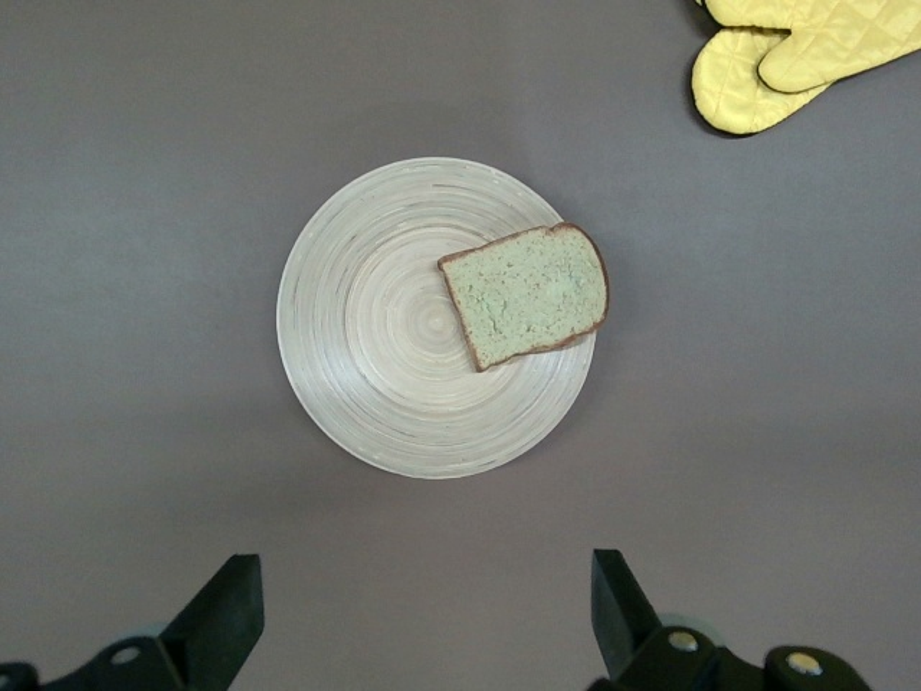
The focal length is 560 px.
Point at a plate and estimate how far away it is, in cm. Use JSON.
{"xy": [376, 375], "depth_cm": 55.6}
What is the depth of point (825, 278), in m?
0.542
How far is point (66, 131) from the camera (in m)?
0.540
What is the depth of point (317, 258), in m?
0.526
